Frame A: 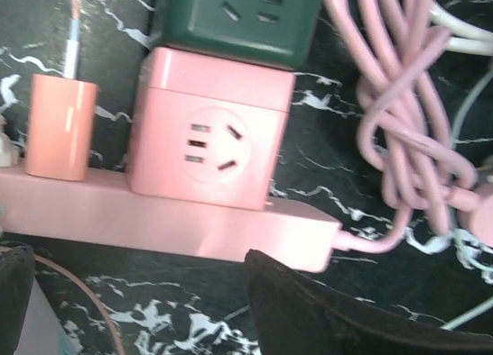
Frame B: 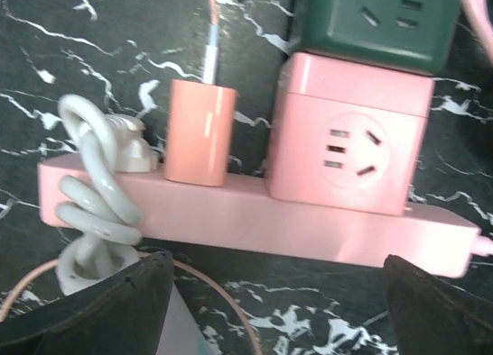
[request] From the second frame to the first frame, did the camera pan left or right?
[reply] right
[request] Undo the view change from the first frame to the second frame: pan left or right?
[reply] right
